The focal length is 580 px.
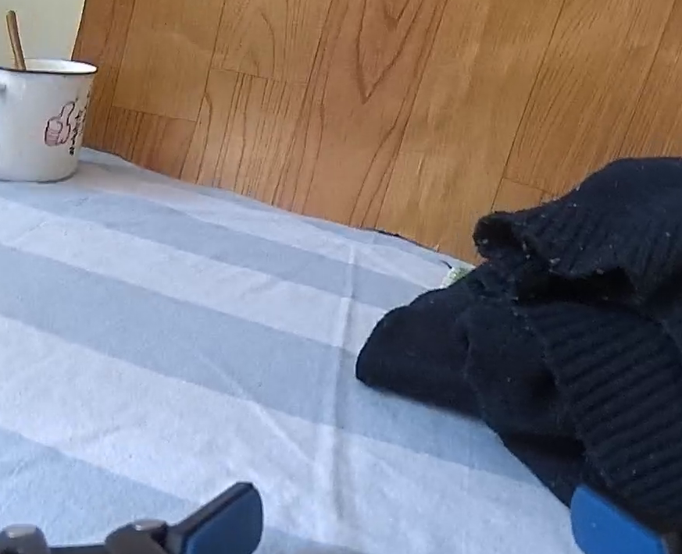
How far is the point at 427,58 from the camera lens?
17.08 inches

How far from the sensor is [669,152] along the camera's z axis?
0.423 metres

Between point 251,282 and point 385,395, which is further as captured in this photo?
point 251,282

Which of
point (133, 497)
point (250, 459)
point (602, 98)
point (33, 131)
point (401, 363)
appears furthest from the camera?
point (602, 98)

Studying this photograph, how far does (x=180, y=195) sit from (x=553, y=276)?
30.8cm

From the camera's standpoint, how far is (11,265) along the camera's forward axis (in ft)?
0.872

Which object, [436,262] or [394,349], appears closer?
[394,349]

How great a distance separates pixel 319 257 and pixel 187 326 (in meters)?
0.136

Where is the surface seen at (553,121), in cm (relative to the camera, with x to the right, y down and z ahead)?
(16.5, -12.9, 43.3)

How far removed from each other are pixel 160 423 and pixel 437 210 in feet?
1.073

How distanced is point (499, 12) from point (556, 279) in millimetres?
299

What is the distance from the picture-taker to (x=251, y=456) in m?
0.189

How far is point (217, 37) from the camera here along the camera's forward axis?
0.448m

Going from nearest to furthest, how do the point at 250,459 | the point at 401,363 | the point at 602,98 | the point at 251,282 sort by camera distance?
the point at 250,459, the point at 401,363, the point at 251,282, the point at 602,98

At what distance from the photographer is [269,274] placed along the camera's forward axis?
330 millimetres

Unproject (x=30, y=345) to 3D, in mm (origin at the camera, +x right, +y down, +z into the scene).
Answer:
(-128, 23, 213)

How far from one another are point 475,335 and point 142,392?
0.127 m

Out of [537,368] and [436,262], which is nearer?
[537,368]

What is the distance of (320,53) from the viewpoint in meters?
0.444

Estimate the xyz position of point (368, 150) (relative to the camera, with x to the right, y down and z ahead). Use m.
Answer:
(0.020, -0.103, 0.464)

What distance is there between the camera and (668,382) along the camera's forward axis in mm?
177

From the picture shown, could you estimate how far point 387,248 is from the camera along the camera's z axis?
1.413ft

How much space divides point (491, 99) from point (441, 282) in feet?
0.522
